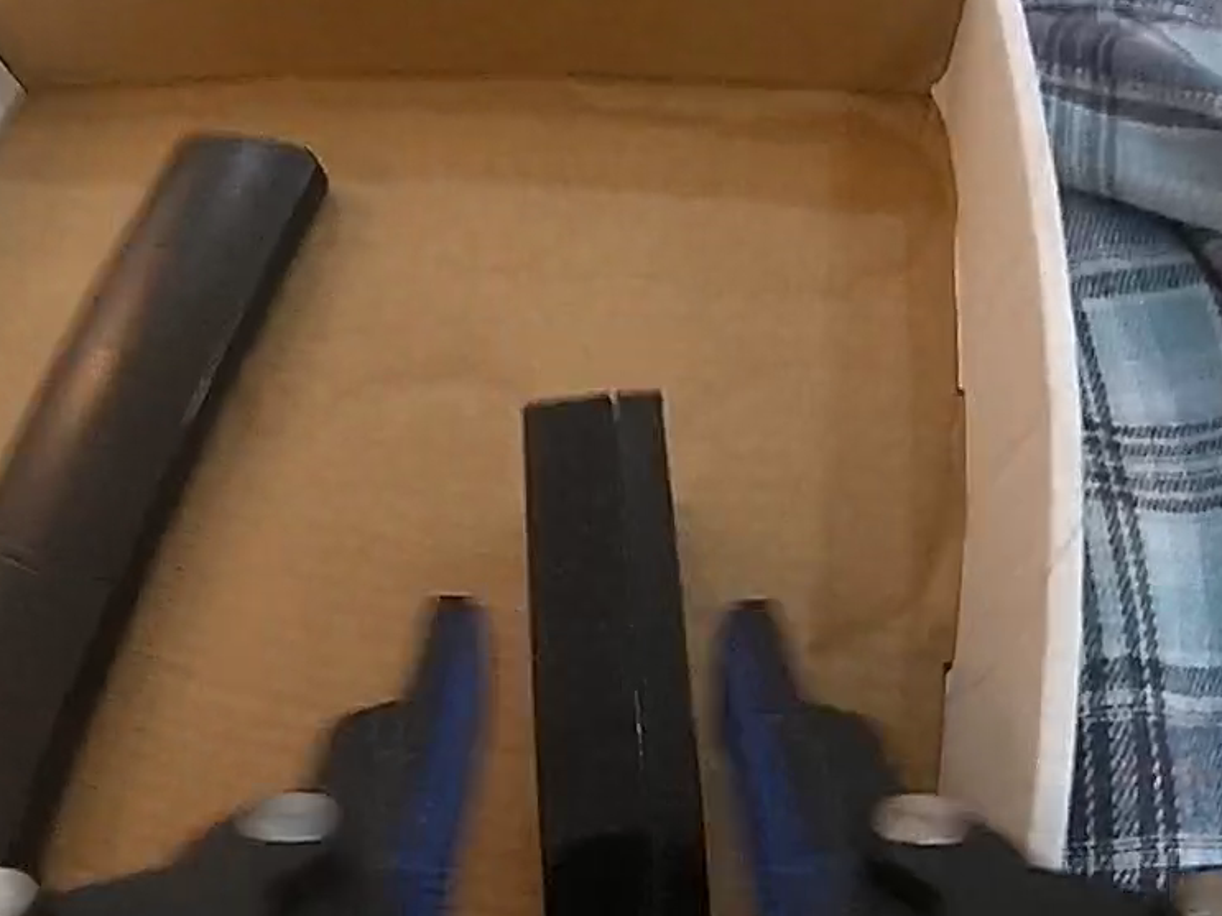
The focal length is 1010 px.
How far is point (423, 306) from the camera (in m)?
0.18
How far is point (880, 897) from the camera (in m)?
0.07
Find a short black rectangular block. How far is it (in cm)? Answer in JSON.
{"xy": [612, 670], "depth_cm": 11.0}
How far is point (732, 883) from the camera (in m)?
0.12
